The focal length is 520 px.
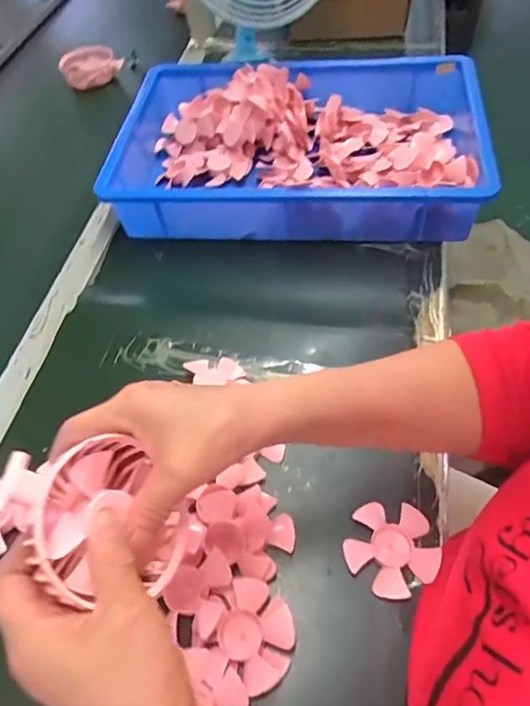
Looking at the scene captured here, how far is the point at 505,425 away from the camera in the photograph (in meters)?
0.336

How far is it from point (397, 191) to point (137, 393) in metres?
0.371

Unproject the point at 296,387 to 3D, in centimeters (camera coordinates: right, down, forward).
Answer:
(1.9, 2.1, 30.8)

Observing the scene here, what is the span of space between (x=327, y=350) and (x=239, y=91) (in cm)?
36.0

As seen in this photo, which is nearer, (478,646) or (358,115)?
(478,646)

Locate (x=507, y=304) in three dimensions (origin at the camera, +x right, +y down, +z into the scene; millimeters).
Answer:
(524, -105, 1121)

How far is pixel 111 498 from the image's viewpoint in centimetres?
28.4

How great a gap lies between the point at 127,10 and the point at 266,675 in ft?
4.531

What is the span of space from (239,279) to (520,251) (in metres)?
0.874

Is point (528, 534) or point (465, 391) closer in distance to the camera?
point (528, 534)

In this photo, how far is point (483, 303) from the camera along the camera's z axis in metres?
1.126

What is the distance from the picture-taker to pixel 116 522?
0.910ft

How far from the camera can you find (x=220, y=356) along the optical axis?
0.522m

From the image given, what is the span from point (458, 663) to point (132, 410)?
213mm

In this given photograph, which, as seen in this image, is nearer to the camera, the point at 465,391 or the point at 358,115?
the point at 465,391

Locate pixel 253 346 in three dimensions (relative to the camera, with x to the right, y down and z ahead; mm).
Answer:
(-11, -6, 530)

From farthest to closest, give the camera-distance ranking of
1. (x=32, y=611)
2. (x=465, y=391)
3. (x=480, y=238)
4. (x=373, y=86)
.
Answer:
(x=480, y=238) → (x=373, y=86) → (x=465, y=391) → (x=32, y=611)

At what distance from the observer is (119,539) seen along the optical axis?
27.2 cm

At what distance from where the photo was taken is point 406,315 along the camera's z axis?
0.541m

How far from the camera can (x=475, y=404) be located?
323mm

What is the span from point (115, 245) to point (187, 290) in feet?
0.402

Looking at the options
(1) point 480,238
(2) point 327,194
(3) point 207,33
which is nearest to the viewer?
(2) point 327,194

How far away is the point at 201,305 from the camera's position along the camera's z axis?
0.560m
